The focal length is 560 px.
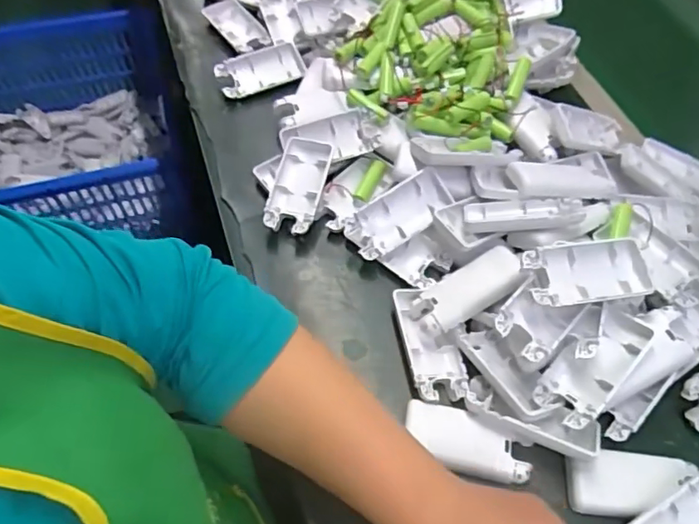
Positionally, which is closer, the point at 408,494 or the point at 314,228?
the point at 408,494

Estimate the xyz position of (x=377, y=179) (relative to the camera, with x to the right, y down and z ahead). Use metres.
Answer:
(0.027, -0.082, 0.551)

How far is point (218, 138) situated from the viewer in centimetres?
61.3

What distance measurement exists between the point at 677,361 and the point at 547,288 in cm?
11.5

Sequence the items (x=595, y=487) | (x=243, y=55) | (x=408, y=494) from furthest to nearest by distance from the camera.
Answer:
(x=243, y=55) > (x=595, y=487) > (x=408, y=494)

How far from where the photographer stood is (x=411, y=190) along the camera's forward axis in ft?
1.62

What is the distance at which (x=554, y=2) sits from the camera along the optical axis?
62.0cm

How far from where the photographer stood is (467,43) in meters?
0.56

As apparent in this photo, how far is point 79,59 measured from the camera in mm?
1348

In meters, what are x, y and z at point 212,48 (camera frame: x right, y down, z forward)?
(-0.164, -0.255, 0.664)

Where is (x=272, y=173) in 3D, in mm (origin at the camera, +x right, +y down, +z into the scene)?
(-76, -87, 549)

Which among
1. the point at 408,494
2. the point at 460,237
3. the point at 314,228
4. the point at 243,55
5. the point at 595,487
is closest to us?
the point at 408,494

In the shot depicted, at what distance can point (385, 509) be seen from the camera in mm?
319

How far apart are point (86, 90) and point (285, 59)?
0.98 meters

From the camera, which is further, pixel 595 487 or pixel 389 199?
pixel 389 199

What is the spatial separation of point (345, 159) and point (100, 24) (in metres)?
1.04

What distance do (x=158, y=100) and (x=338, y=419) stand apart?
124.6 cm

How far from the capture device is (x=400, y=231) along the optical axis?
0.49 meters

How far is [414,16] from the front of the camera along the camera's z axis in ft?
1.94

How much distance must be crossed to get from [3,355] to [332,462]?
19.0cm

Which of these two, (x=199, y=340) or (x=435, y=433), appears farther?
(x=435, y=433)

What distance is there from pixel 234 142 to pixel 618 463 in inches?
18.59

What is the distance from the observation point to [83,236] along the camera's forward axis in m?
0.32
